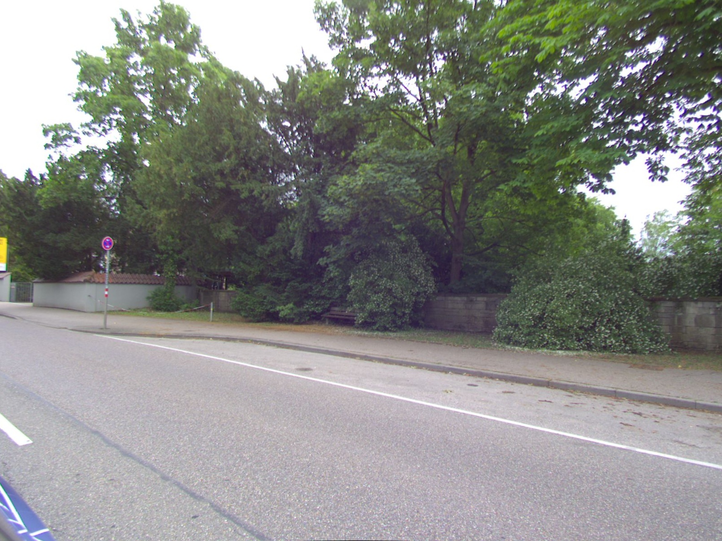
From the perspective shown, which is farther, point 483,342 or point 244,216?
point 244,216

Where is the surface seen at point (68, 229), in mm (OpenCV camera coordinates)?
(-15234, -2072, 23386)

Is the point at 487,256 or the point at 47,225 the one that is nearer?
the point at 487,256

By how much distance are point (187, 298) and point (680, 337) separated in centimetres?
2398

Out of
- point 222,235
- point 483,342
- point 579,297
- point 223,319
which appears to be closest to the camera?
point 579,297

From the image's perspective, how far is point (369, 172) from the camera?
10.8m

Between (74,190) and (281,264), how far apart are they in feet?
38.7

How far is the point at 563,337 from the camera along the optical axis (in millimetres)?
10904

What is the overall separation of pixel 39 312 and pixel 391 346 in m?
20.6

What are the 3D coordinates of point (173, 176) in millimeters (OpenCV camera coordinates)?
(-6351, -3104, 15240)

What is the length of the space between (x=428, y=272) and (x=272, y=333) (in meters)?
5.51

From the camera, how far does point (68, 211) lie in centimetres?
2321

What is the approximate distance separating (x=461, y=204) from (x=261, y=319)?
899cm

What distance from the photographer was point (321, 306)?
17.5 m

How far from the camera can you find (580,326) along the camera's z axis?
10579 mm

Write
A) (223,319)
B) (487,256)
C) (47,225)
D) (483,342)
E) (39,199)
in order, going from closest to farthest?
1. (483,342)
2. (487,256)
3. (223,319)
4. (39,199)
5. (47,225)

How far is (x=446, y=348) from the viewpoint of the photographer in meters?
11.4

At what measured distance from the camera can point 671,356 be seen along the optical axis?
1014cm

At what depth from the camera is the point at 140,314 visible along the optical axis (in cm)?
2205

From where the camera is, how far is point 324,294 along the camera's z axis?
17.4 metres

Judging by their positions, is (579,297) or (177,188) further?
(177,188)

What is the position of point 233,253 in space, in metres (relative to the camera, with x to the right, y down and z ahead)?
(-5.33, -0.70, 18.81)

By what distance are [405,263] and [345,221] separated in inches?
132
